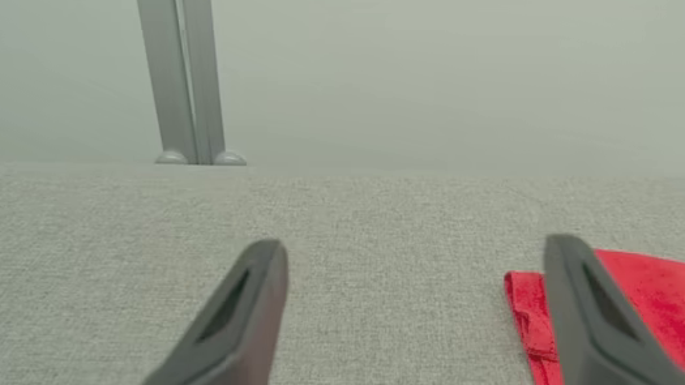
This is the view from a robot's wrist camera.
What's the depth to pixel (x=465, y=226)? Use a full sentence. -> Pixel (x=465, y=226) is at a depth of 39.3 cm.
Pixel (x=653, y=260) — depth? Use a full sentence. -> The depth of pixel (x=653, y=260) is 30.8 cm.
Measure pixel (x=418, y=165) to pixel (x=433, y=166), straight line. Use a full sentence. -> The distance of pixel (x=418, y=165) from pixel (x=433, y=166) is about 1.9 cm.
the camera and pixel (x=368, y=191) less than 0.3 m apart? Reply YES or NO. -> NO
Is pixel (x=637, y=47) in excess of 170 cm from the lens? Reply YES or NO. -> NO
